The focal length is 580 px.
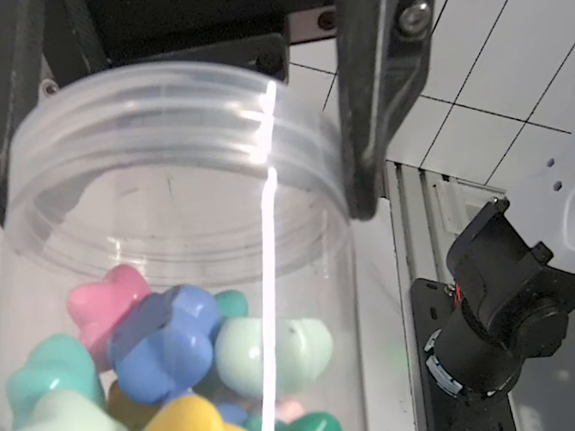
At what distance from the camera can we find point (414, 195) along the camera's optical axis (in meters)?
0.730

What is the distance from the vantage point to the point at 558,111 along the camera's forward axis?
742 mm

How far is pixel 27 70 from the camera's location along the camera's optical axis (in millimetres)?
116

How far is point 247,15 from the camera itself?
0.549ft

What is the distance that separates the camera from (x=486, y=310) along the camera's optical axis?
0.455m

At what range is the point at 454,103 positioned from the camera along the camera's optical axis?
28.94 inches

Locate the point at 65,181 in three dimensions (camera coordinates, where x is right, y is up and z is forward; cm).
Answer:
(-3.0, 0.4, 7.5)

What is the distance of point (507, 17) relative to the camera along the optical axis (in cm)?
68.4

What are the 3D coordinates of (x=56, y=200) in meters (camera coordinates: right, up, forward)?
(-0.031, 0.002, 0.075)

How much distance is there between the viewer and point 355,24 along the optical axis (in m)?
0.105

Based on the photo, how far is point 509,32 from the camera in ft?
2.269
